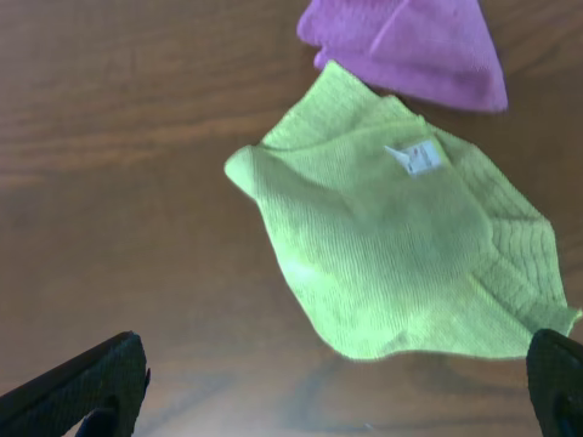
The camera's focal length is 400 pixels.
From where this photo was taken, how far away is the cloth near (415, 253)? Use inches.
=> 9.2
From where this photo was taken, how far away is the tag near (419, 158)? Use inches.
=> 11.0
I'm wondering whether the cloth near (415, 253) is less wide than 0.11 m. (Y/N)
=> N
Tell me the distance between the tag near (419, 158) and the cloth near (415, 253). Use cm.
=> 8.0
